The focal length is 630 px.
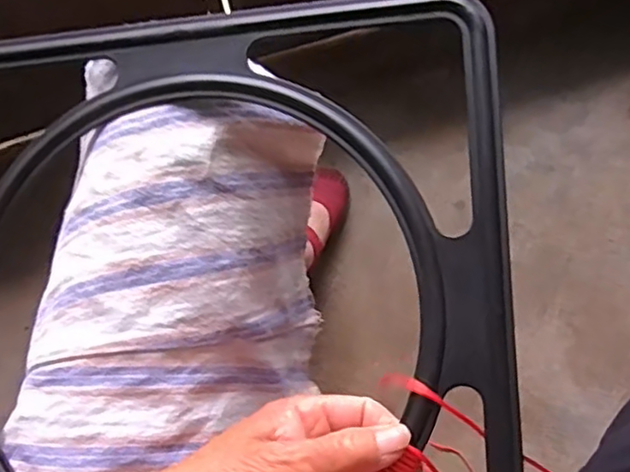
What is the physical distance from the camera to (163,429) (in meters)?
0.323

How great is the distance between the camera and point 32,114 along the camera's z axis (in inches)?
16.34

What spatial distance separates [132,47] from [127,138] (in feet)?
0.166

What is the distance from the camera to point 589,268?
0.839 metres

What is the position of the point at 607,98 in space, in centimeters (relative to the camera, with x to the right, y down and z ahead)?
(42.3, -19.4, 92.4)

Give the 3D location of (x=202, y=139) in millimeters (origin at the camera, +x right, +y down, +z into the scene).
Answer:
(-60, -50, 354)

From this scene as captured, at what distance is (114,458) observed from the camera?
0.316m

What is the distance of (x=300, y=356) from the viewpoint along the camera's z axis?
0.412 metres

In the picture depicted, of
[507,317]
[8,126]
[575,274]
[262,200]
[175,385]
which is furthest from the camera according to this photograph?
[575,274]

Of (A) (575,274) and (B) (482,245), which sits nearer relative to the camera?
(B) (482,245)

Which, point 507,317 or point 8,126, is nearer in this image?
point 507,317

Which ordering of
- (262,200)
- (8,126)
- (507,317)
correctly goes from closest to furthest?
1. (507,317)
2. (262,200)
3. (8,126)

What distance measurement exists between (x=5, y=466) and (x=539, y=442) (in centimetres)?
65.1

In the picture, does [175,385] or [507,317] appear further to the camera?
[175,385]

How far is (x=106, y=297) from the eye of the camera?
33.3 centimetres

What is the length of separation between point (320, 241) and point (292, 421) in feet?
1.676

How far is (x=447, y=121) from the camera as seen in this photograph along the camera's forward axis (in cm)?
89.4

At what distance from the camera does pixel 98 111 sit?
36.9cm

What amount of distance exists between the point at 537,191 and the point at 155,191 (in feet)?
2.266

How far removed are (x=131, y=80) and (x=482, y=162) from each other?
0.195 metres

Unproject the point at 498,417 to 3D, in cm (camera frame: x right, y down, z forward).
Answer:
(8.5, 8.4, 28.1)

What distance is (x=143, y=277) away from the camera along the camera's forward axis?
33.7cm

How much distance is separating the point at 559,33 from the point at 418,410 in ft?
2.977
